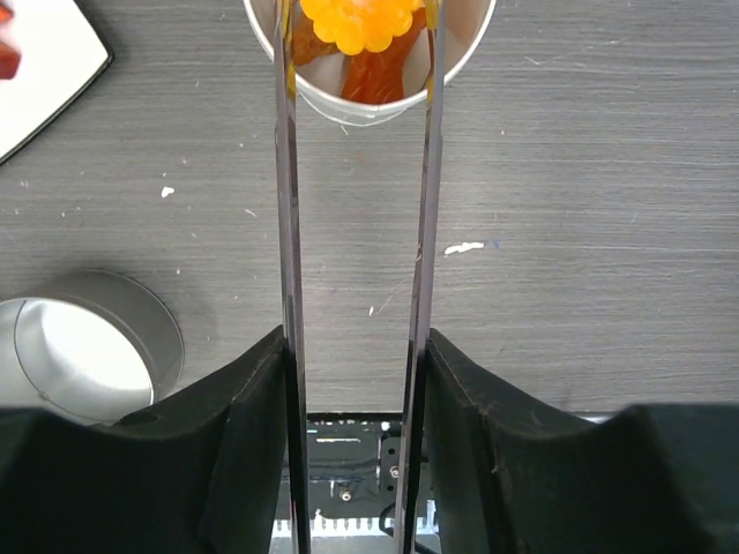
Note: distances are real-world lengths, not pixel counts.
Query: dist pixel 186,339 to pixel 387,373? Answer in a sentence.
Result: They're about 0.172 metres apart.
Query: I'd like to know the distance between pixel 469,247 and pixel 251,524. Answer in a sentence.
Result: It's about 0.304 metres.
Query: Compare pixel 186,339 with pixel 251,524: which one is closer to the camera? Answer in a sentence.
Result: Pixel 251,524 is nearer the lens.
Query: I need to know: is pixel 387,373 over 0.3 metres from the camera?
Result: yes
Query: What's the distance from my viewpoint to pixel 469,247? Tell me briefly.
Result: 0.365 metres from the camera.
